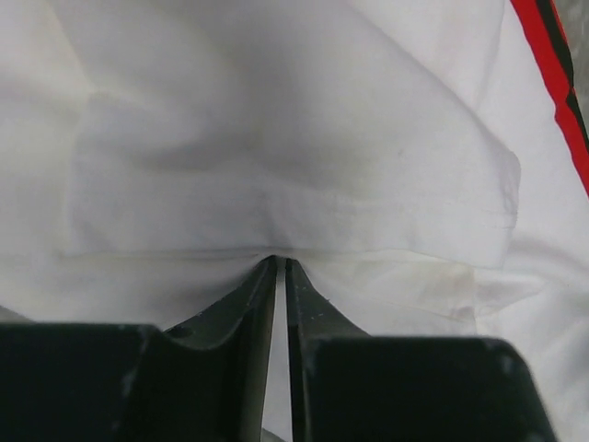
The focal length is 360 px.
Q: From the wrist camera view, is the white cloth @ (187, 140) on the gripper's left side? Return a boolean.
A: true
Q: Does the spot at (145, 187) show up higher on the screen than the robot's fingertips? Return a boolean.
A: true
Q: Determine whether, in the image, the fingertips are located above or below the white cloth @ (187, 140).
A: below
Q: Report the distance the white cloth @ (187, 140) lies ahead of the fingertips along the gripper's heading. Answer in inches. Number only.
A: 0.9
